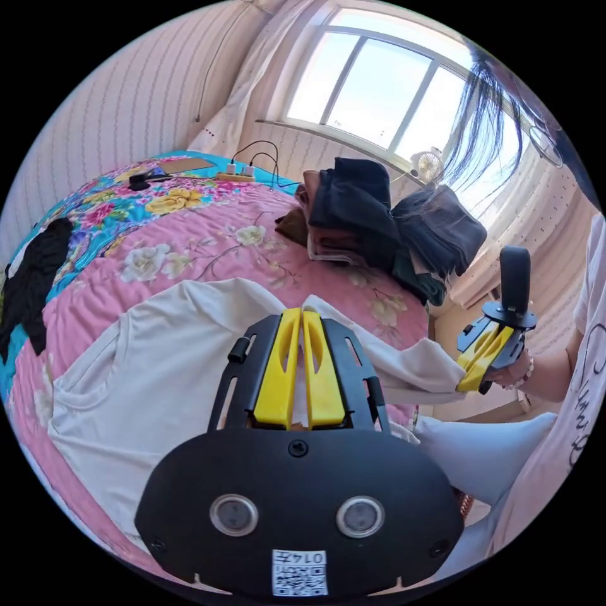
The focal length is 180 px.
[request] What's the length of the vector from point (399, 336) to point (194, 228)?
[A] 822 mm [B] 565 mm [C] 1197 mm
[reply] [B] 565 mm
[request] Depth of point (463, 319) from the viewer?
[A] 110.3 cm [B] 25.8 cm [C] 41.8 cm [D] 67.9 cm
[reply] [A] 110.3 cm
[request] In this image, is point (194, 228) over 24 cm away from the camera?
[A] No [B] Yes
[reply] [B] Yes
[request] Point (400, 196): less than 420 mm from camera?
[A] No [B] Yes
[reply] [A] No
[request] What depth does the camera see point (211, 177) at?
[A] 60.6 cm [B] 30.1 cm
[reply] [A] 60.6 cm
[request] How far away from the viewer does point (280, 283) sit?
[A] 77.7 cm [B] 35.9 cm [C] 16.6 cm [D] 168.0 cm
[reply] [B] 35.9 cm
